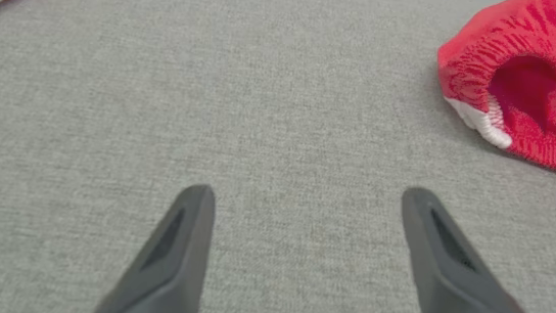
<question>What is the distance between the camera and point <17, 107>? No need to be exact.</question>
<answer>I'd estimate 20 centimetres.</answer>
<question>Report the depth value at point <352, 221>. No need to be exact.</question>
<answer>That's 18 centimetres.</answer>
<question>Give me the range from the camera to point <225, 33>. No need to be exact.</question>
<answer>Point <225, 33> sits about 27 centimetres away.</answer>
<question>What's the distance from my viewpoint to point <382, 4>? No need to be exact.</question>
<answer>About 32 centimetres.</answer>
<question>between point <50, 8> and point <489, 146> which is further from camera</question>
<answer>Point <50, 8> is further away.</answer>
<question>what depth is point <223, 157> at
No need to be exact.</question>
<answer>19 centimetres or so.</answer>
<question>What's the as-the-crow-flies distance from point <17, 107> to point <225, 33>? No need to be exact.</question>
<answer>Close to 11 centimetres.</answer>
